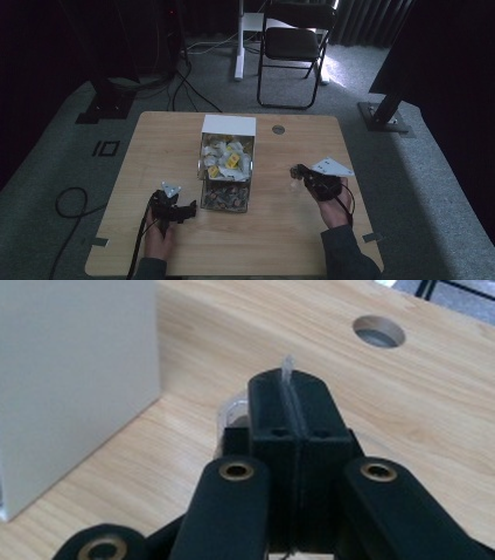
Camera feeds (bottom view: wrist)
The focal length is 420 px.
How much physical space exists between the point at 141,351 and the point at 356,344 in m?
0.199

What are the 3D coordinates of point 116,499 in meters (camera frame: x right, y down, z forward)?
(-0.078, 0.047, 0.251)

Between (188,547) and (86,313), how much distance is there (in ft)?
0.579

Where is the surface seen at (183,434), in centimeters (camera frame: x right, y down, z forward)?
(-4.4, 0.9, 28.6)

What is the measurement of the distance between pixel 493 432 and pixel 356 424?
0.106m

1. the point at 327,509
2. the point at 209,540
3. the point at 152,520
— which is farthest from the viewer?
the point at 152,520

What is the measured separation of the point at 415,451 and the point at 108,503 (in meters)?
0.207

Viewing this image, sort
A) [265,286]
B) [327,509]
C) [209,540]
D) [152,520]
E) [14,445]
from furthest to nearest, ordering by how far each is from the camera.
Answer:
[265,286]
[152,520]
[14,445]
[327,509]
[209,540]

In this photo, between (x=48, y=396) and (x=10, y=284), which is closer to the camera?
(x=10, y=284)

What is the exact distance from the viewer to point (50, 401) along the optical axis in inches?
8.40

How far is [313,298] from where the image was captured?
410mm

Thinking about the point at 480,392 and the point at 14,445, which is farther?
the point at 480,392

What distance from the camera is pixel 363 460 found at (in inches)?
3.10

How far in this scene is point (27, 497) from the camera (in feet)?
0.777

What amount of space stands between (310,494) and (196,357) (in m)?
0.266

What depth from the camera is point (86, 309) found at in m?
0.201

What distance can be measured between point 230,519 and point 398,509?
0.025m

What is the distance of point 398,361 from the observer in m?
0.359

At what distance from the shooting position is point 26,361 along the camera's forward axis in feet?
0.612

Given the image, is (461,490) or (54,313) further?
(461,490)

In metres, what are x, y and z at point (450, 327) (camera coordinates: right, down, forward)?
(0.196, -0.091, 0.400)

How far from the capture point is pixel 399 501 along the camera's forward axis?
6.7 cm

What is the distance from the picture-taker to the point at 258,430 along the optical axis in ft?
0.278
